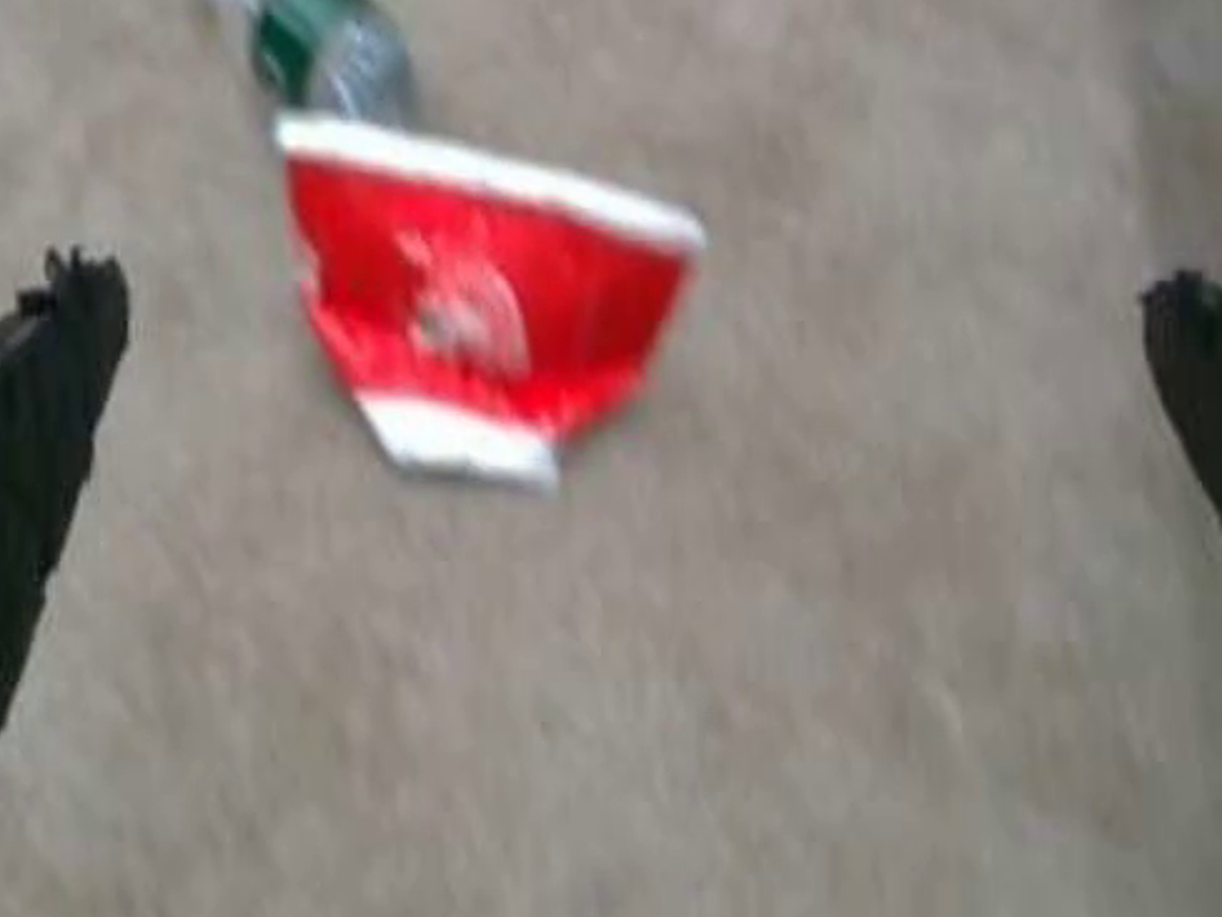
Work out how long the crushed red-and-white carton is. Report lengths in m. approx. 0.137 meters
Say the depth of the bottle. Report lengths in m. approx. 0.546 meters
